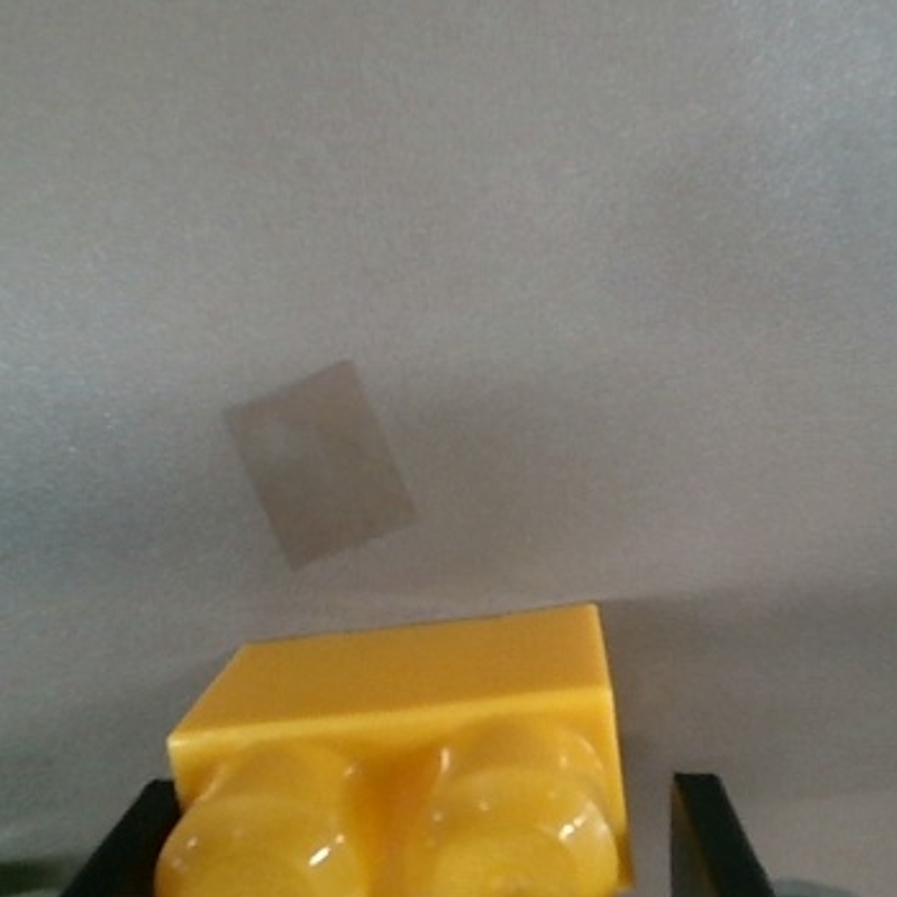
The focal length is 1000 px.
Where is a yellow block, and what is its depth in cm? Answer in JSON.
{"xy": [426, 772], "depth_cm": 13.3}
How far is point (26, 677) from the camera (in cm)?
17.4
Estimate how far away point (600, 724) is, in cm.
13.6
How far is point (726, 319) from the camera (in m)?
0.164
